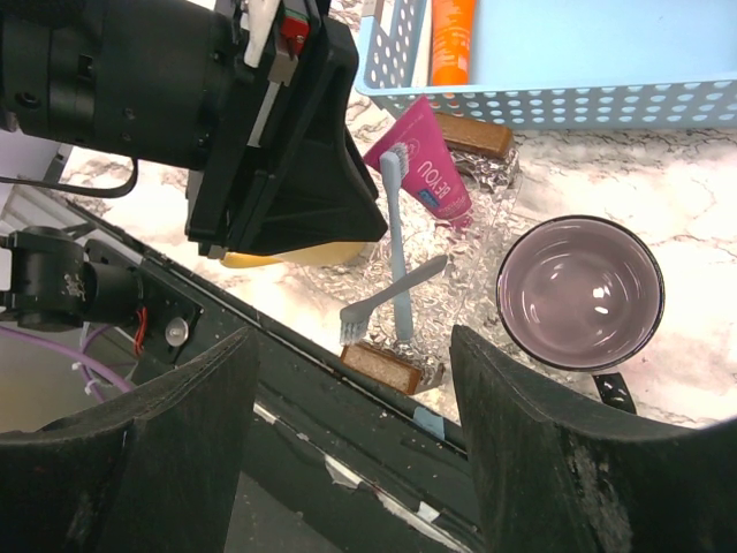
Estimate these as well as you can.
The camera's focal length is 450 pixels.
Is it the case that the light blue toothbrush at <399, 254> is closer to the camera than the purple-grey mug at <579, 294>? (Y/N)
Y.
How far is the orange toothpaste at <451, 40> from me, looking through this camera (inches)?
14.7 in.
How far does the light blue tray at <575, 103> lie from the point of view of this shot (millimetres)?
303 mm.
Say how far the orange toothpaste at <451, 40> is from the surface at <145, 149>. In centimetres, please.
30.7 cm.
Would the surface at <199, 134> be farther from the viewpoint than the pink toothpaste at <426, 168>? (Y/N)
N.
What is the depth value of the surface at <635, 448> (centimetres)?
4.4 cm.
